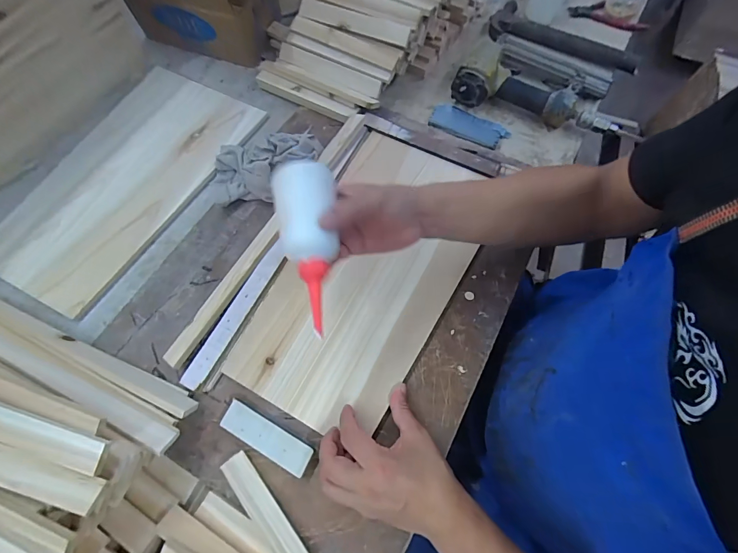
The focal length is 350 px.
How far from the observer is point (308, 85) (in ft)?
1.98

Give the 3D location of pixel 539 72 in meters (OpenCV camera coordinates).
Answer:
(0.295, -0.353, 0.612)

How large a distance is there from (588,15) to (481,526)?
0.90 m

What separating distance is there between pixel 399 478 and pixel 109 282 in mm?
467

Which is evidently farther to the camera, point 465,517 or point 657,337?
point 465,517

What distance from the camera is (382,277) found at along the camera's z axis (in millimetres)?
476

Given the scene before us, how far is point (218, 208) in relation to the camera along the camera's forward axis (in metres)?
0.53

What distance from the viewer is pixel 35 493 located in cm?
30.0

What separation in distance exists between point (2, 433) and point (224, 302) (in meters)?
0.23

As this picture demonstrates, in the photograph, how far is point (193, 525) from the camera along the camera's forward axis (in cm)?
36.2

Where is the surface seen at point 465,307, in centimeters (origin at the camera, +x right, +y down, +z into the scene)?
(12.9, 4.1, 47.2)

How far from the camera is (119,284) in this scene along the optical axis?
1.635 ft

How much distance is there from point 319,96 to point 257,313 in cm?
38.2

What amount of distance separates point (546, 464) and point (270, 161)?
484mm

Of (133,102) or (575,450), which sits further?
(133,102)

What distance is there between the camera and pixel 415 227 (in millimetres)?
394

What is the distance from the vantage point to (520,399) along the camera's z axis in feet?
1.19

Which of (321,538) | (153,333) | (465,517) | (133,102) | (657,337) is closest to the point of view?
(657,337)

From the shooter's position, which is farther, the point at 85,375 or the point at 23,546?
the point at 85,375

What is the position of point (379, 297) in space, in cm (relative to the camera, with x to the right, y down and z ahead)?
(1.4, 2.9, 47.2)

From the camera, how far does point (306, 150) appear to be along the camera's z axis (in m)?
0.53

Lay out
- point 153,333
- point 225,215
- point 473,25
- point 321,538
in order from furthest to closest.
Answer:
point 473,25, point 225,215, point 153,333, point 321,538

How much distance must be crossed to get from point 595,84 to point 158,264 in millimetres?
765
